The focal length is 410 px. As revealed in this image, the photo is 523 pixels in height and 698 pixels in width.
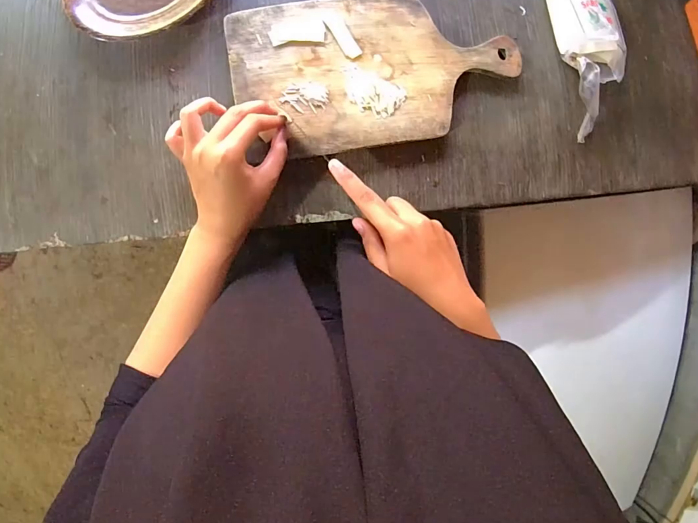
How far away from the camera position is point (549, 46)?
0.412 m

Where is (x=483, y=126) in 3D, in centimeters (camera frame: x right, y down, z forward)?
(15.0, -14.2, 41.2)

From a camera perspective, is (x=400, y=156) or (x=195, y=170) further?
(x=400, y=156)

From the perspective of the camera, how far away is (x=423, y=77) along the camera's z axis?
1.246 ft

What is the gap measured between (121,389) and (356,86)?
14.83 inches

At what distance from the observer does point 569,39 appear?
1.282 feet

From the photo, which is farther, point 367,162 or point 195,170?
point 367,162

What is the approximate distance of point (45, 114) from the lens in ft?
1.081

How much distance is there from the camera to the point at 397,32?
1.206 ft

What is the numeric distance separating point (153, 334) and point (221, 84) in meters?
0.254

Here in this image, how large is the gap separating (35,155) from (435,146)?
0.436m

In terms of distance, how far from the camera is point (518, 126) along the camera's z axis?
1.384ft

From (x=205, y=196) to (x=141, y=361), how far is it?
172mm

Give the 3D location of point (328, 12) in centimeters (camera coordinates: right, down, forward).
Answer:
(-1.4, -24.5, 35.1)

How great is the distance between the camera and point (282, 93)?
360mm

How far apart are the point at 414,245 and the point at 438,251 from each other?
0.078 feet

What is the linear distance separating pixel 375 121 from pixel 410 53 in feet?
0.277

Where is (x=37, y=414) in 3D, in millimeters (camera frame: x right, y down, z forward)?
(-1302, 722, 1301)

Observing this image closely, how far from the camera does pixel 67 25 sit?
317 mm

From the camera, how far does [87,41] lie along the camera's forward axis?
0.326 meters
